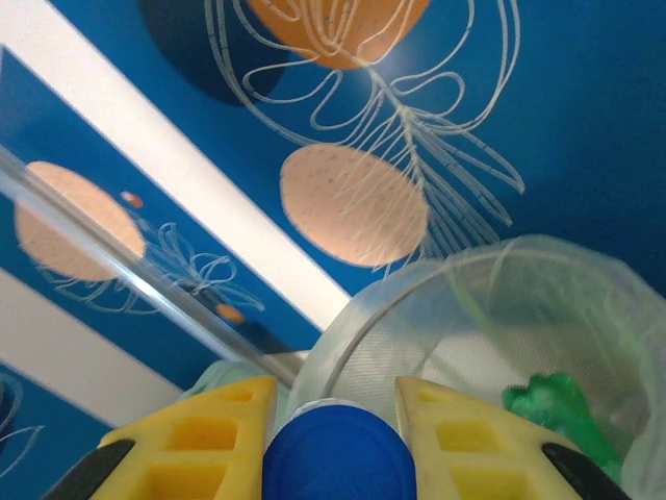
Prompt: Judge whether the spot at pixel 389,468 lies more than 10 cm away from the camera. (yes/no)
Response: No.

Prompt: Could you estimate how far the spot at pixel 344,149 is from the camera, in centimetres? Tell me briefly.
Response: That's 38.1 cm.

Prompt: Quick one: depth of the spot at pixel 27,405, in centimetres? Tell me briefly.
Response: Roughly 63.3 cm.

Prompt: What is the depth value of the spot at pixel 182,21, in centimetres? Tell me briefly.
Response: Approximately 35.1 cm.

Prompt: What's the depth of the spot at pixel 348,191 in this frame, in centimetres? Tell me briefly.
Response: Somewhere near 42.0 cm.

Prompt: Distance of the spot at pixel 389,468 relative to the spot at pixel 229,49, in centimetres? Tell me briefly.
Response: Best guess: 36.7 cm.

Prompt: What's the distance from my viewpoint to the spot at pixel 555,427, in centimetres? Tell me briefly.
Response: I'd estimate 30.6 cm.

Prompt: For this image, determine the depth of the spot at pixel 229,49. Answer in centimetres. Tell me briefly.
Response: It's roughly 35.2 cm from the lens.

